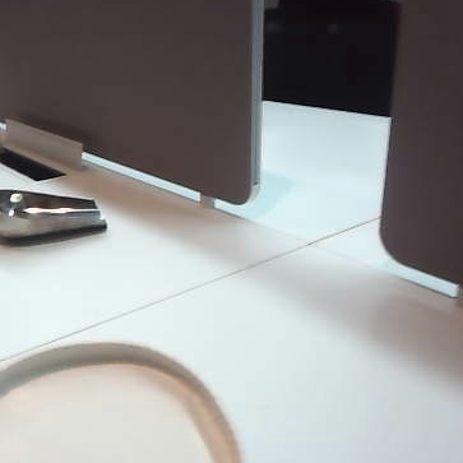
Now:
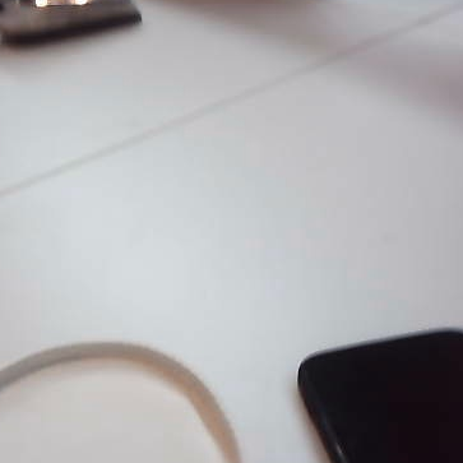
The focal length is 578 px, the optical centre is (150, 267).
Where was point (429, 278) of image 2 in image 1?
[289, 431]
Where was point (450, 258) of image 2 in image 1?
[305, 418]
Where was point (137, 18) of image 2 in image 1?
[103, 228]
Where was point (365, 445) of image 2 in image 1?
out of view
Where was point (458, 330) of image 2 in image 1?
out of view
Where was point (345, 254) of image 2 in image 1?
[235, 413]
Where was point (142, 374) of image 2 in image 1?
moved
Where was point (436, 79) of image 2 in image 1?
[315, 288]
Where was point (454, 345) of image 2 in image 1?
out of view
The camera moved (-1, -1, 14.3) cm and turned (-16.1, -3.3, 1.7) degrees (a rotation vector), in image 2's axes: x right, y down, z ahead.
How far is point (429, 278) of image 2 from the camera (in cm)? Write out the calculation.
Match in image 1: (289, 431)
Lens distortion: small
With the camera's turn undone = (289, 431) rotated by (16.1, 3.3, -1.7) degrees = (321, 261)
Disparity in x = 321 - 429 = -108 px
Pixels from centre = 321 - 150 = 171 px
Depth = (focal length * move right - pixels from centre * move ahead) / disparity = (578 * (-1) - 171 * 14.3) / (-108) = (-578 - 2445.3) / (-108) = -3023.3 / (-108) = 28.0 cm
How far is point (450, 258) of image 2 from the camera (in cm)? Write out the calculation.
Match in image 1: (305, 418)
Lens distortion: small
With the camera's turn undone = (305, 418) rotated by (16.1, 3.3, -1.7) degrees = (338, 248)
Disparity in x = 338 - 450 = -112 px
Pixels from centre = 338 - 150 = 188 px
Depth = (focal length * move right - pixels from centre * move ahead) / disparity = (578 * (-1) - 188 * 14.3) / (-112) = (-578 - 2688.4) / (-112) = -3266.4 / (-112) = 29.2 cm
